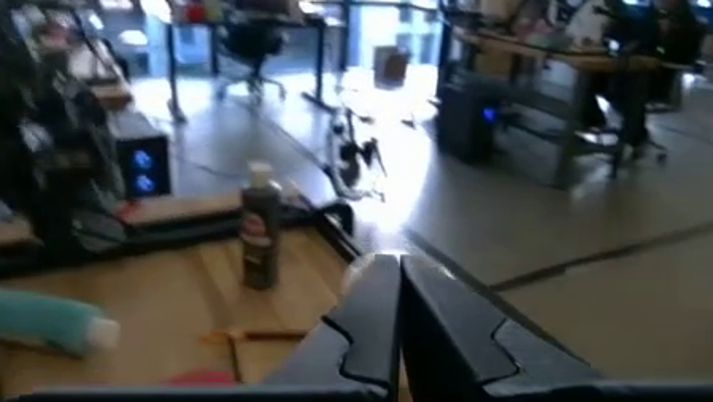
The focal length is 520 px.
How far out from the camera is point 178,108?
434.5cm

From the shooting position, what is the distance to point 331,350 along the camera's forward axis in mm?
66

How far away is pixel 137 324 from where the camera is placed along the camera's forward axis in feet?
1.948

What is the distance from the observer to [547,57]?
10.779 ft

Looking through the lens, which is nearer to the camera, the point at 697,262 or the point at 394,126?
the point at 697,262

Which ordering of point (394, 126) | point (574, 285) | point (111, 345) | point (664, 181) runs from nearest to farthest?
point (111, 345) → point (574, 285) → point (664, 181) → point (394, 126)

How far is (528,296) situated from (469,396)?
2.290m

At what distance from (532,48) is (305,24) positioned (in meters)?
2.041

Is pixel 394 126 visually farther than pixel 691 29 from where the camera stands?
Yes

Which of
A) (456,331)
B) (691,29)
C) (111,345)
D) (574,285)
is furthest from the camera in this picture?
(691,29)

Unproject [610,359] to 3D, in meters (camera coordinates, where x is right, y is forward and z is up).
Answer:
(0.917, 1.858, -0.573)

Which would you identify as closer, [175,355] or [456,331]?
[456,331]

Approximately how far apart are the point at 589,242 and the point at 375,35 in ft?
9.913

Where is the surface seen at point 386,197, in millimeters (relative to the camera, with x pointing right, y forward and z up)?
(179, 3071, 19)

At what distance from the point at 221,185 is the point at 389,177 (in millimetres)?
1066

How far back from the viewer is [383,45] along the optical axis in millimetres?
4934

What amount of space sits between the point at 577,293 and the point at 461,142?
172.6 cm

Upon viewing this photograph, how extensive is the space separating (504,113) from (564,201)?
853mm

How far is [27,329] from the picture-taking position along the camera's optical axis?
53.2 centimetres

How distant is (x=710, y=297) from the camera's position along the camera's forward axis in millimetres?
2259

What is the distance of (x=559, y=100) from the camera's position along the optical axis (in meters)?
3.354

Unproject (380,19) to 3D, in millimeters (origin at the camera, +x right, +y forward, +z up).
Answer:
(225, 4846, 1706)

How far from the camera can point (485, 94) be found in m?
3.590
